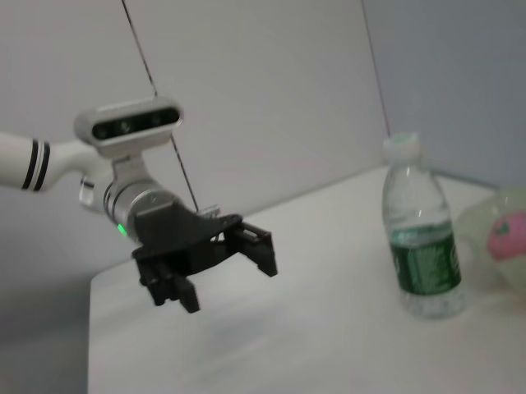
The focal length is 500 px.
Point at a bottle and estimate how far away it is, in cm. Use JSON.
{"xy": [423, 247], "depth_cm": 45.1}
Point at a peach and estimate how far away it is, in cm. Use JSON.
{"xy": [509, 234], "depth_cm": 49.0}
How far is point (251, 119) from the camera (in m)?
0.891
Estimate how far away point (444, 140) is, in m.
0.813
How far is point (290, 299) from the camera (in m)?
0.591
